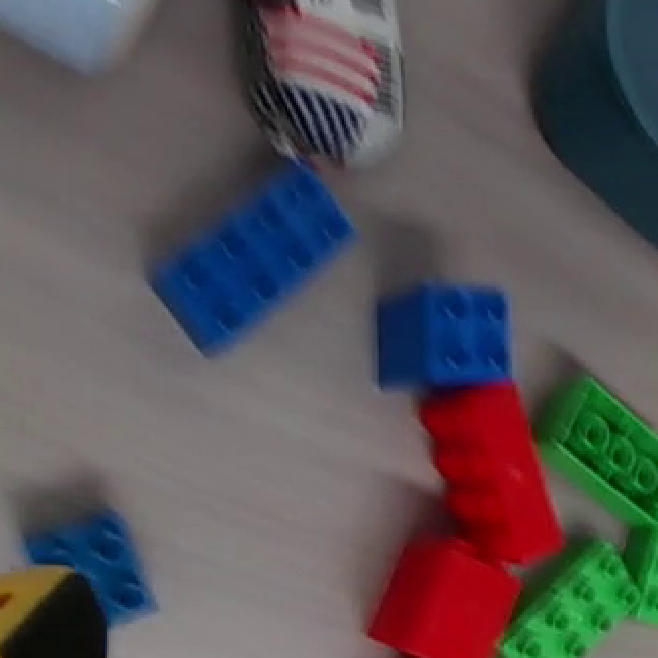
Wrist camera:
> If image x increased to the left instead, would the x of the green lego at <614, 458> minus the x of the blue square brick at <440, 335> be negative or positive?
negative
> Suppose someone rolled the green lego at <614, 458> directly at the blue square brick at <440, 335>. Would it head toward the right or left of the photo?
left
